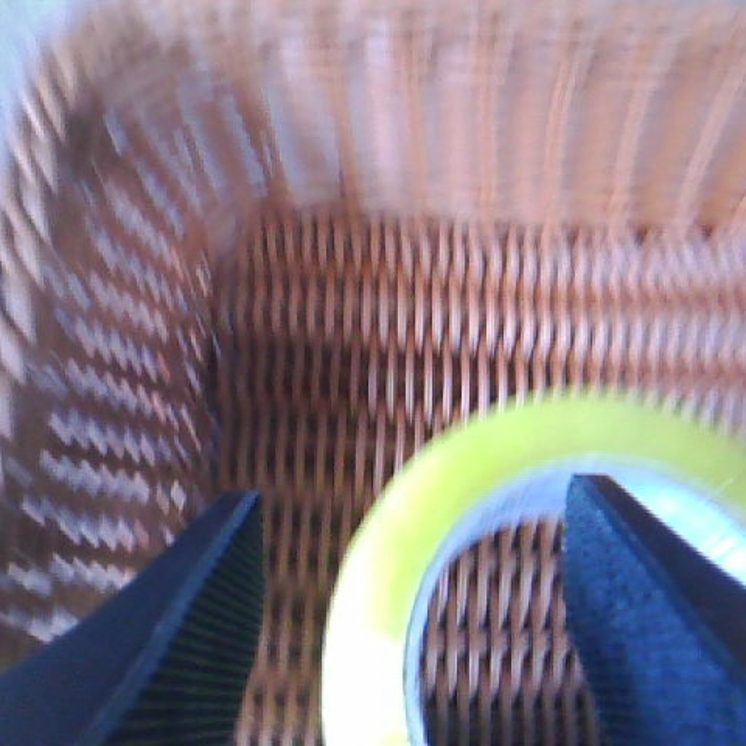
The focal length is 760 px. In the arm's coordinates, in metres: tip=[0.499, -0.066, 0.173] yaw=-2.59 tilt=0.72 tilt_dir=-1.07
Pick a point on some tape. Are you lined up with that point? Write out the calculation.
Tape: pixel (499, 470)
Where the gripper would land if it went straight down: (410, 580)
Error right in the picture ≈ 0.020 m
Error up in the picture ≈ 0.024 m
Picture right, in the arm's axes = (cos(yaw), sin(yaw)) = (cos(-2.59), sin(-2.59)) = (-0.852, -0.524)
Picture up, in the arm's axes = (-sin(yaw), cos(yaw)) = (0.524, -0.852)
Move = error right × picture right + error up × picture up = 0.020 × (-0.852, -0.524) + 0.024 × (0.524, -0.852) = (-0.004, -0.031) m
New position = tip + move = (0.499, -0.066) + (-0.004, -0.031) = (0.495, -0.097) m
Length of the move = √((-0.004)² + (-0.031)²) = 0.031 m
Lined up (within 0.02 m)? 0.031 ≥ 0.02, so no
